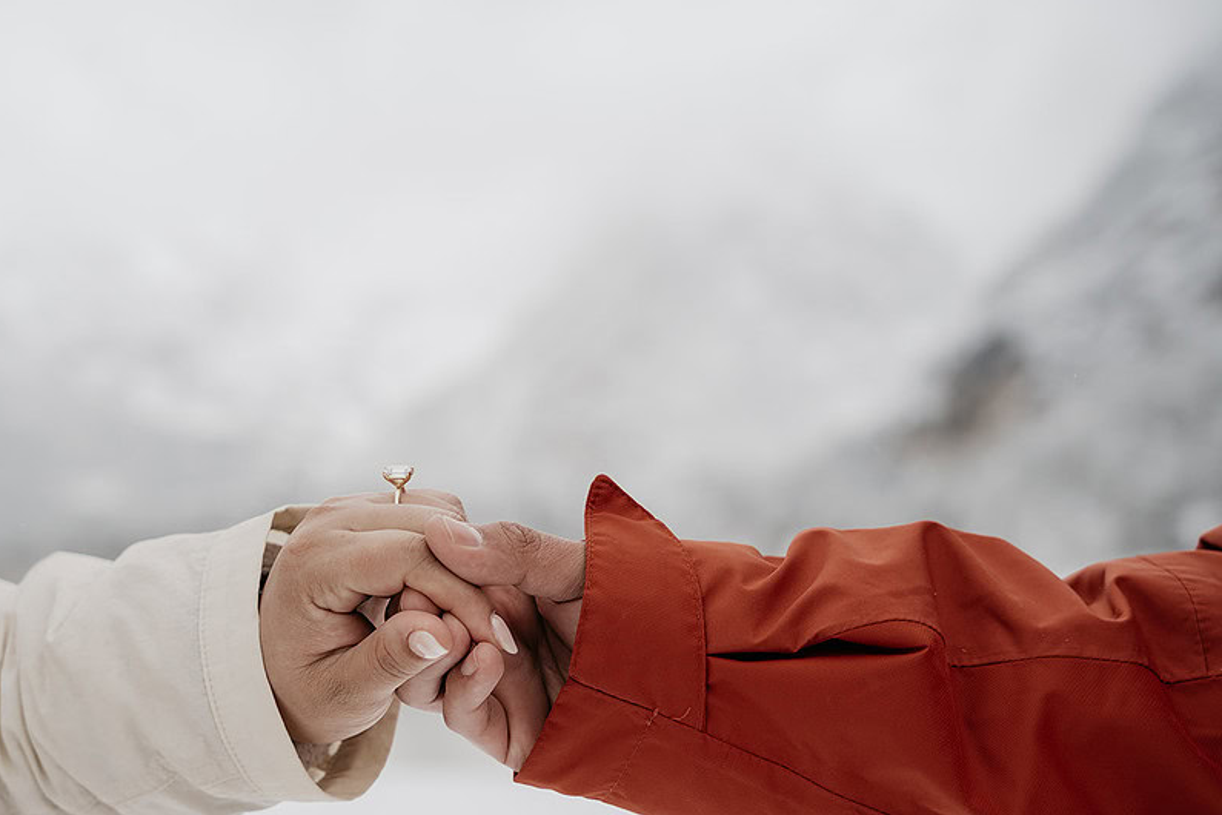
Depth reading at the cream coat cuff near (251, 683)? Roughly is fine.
From where the picture was taken, the cream coat cuff near (251, 683) is about 668 mm away.
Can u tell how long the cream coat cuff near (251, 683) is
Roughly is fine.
The longest visible dimension of the cream coat cuff near (251, 683) is 130 mm.
